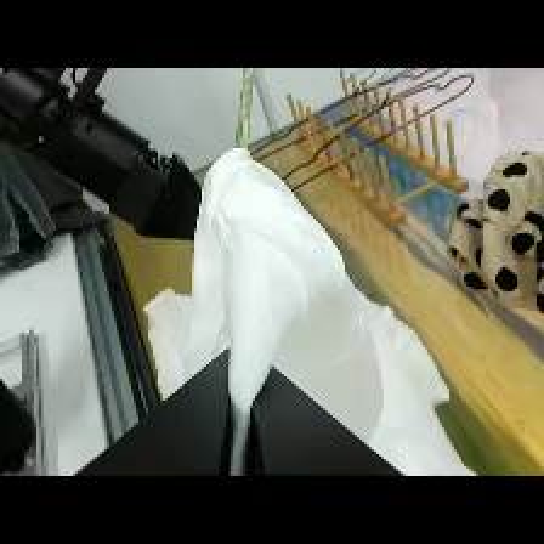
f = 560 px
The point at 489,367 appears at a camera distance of 59.0 cm.
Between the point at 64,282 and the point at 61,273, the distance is 3.6 cm.
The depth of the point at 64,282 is 98.5 cm.
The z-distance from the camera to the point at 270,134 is 114.4 cm.
